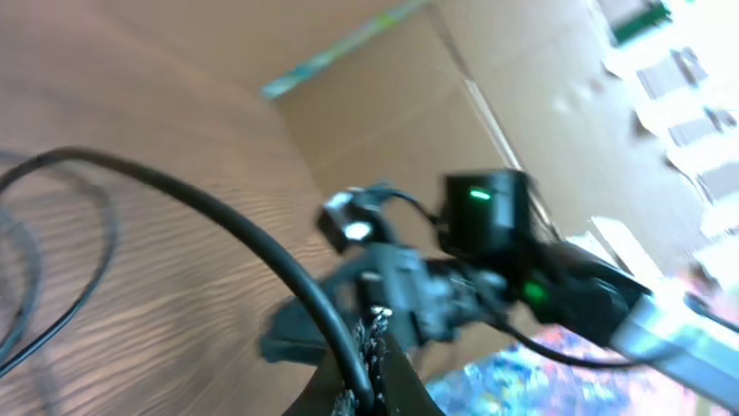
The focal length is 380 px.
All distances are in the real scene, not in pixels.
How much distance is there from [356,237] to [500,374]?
797mm

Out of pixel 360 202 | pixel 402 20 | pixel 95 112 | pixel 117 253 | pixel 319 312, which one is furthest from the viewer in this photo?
pixel 402 20

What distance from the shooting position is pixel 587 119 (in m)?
0.83

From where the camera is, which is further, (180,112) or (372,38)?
(372,38)

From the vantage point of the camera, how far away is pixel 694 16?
79.1 centimetres

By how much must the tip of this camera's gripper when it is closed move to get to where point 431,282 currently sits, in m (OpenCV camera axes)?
(0.044, 0.018, 0.169)

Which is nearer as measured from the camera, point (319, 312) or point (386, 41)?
point (319, 312)

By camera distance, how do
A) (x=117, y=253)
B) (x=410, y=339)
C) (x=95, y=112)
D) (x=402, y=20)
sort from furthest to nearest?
(x=402, y=20)
(x=95, y=112)
(x=117, y=253)
(x=410, y=339)

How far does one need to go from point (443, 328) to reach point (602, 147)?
789mm

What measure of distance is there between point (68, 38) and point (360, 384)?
50.4 centimetres

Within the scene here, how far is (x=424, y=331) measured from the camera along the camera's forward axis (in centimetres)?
22.8

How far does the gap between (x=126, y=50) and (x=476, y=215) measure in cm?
48.3

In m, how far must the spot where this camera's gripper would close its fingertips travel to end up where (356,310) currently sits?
0.13

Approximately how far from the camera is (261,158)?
2.286 feet

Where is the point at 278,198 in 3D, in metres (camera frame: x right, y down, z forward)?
(-0.166, -0.020, 0.679)

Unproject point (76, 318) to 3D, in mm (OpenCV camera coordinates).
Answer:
(-206, 77, 260)

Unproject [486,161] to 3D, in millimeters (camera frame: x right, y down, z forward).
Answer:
(270, -111, 872)

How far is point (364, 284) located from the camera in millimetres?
228

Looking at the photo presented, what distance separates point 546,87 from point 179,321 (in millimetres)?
851

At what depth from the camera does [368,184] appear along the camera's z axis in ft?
3.02

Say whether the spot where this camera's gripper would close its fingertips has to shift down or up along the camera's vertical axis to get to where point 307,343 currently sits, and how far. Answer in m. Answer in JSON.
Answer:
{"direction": "down", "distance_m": 0.041}

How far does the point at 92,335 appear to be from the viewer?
0.867ft

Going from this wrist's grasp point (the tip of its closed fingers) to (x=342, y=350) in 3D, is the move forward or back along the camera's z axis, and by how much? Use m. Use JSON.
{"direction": "back", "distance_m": 0.028}

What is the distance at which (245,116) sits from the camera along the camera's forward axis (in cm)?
73.1

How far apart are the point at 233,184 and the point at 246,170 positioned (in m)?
0.07

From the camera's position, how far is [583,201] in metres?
0.85
